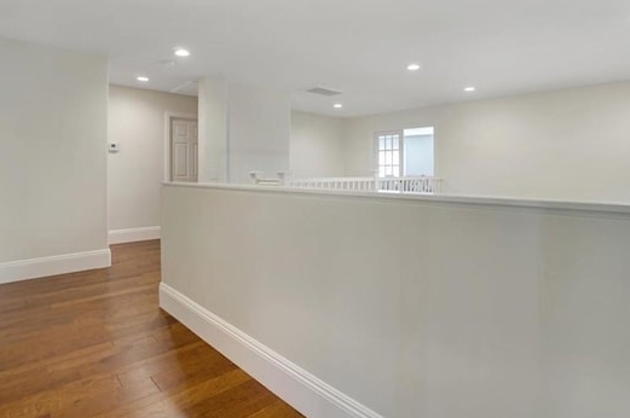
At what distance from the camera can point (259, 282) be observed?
1.98 meters

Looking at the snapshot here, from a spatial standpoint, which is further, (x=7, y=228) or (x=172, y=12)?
(x=7, y=228)

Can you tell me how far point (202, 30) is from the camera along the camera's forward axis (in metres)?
3.27

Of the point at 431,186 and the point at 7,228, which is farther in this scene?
the point at 431,186

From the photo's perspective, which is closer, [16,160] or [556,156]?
[16,160]

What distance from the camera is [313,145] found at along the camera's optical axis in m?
8.12

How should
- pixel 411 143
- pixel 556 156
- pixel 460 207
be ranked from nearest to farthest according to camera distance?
1. pixel 460 207
2. pixel 556 156
3. pixel 411 143

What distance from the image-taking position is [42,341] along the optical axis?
2.41 m

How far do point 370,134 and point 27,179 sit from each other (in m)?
6.42

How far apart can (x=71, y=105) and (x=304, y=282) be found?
367 cm

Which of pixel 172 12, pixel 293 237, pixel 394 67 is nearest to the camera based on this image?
pixel 293 237

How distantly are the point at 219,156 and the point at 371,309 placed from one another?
4256mm

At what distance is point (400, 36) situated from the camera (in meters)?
3.41

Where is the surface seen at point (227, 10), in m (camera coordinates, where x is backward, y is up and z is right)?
(-2.87, 1.68, -0.73)

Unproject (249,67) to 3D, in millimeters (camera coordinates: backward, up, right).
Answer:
(-4473, 1858, -850)

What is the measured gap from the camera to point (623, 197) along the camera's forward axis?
491 centimetres

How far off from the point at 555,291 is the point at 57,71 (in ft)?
15.4

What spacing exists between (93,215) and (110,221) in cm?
155

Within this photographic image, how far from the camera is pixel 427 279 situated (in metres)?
1.23

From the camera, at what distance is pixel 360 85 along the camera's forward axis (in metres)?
5.36

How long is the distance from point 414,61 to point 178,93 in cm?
397

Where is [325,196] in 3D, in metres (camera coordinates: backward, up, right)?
(-1.57, 0.06, 0.05)

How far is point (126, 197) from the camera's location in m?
5.58
